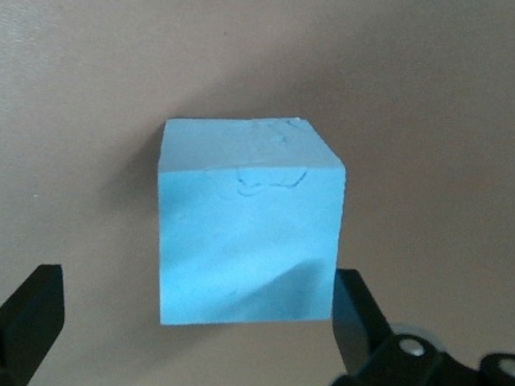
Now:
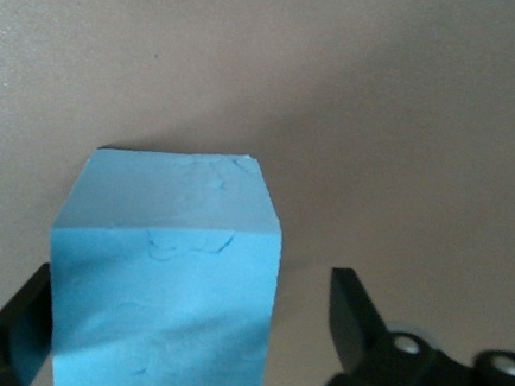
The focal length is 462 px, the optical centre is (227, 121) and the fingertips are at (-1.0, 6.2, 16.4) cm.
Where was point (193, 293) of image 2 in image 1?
[274, 222]
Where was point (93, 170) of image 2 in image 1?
[173, 134]
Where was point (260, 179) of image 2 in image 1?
[314, 133]
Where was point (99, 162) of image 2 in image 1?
[175, 128]
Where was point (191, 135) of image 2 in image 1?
[242, 108]
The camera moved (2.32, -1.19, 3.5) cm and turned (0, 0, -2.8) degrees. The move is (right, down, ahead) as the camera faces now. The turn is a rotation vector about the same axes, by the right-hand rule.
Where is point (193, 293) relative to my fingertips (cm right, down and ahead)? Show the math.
In image 1: (274, 222)
Lens distortion: small
With the camera's turn undone = (274, 222) rotated by (0, 0, 2.8) degrees = (269, 224)
Parallax in x = 269 - 193 = 76 px
Pixels from centre = 269 - 227 = 42 px
Depth = (focal length · move right - pixels from centre · move ahead) / parallax = (462 · 2.32 - 42 · 3.5) / 76 = (1071.84 - 147) / 76 = 924.84 / 76 = 12.2 cm
Right of the camera = (x - centre x) · depth / focal length = (193 - 227) · 12.2 / 462 = -0.9 cm
Down from the camera = (y - centre y) · depth / focal length = (293 - 121) · 12.2 / 462 = 4.5 cm
Offset = (right, down, depth) - fingertips = (-0.9, 4.5, 12.2) - (-1.0, 6.2, 16.4) = (0.1, -1.7, -4.2) cm
Between the fingers? no
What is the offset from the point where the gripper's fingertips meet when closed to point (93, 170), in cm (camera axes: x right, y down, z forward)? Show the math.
In image 1: (173, 134)
Lens distortion: small
With the camera's turn undone = (173, 134) rotated by (0, 0, 2.8) degrees = (172, 131)
Parallax in x = 172 - 93 = 79 px
Pixels from centre = 172 - 227 = -55 px
Depth = (focal length · move right - pixels from centre · move ahead) / parallax = (462 · 2.32 - (-55) · 3.5) / 79 = (1071.84 - (-192.5)) / 79 = 1264.34 / 79 = 16.0 cm
Right of the camera = (x - centre x) · depth / focal length = (93 - 227) · 16.0 / 462 = -4.6 cm
Down from the camera = (y - centre y) · depth / focal length = (170 - 121) · 16.0 / 462 = 1.7 cm
Offset = (right, down, depth) - fingertips = (-4.6, 1.7, 16.0) - (-1.0, 6.2, 16.4) = (-3.6, -4.5, -0.4) cm
Between the fingers? no
